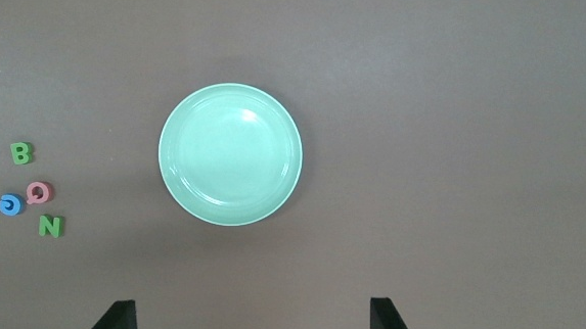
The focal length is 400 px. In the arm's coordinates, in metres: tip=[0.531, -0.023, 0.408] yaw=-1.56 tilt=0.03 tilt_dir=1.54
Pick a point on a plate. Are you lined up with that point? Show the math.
Plate: at (230, 144)
Going straight down, the gripper lands at: (277, 171)
Gap right in the image ≈ -0.067 m
Gap up in the image ≈ 0.039 m
Image right, in the arm's axes = (cos(yaw), sin(yaw)) = (cos(-1.56), sin(-1.56)) = (0.011, -1.000)
Image up, in the arm's axes = (-sin(yaw), cos(yaw)) = (1.000, 0.011)
Move = gap right × image right + gap up × image up = -0.067 × (0.011, -1.000) + 0.039 × (1.000, 0.011) = (0.038, 0.067) m
Goal = tip + move = (0.531, -0.023) + (0.038, 0.067) = (0.569, 0.044) m
Distance to move = √(0.038² + 0.067²) = 0.077 m
Lined up (within 0.02 m)? 0.077 ≥ 0.02, so no
